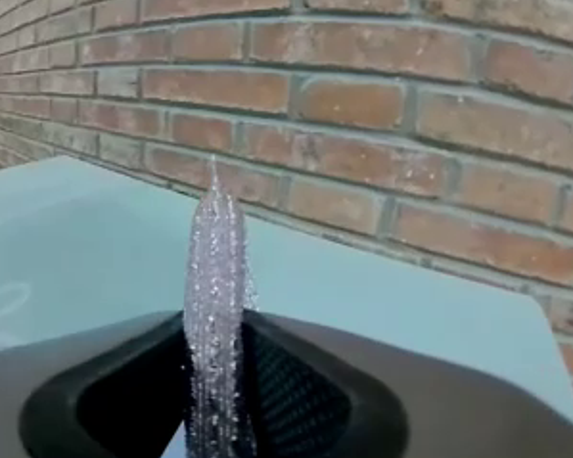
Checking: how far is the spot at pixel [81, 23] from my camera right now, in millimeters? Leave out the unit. 344
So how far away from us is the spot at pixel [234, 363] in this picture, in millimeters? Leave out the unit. 96
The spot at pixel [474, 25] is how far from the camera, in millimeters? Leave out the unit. 215
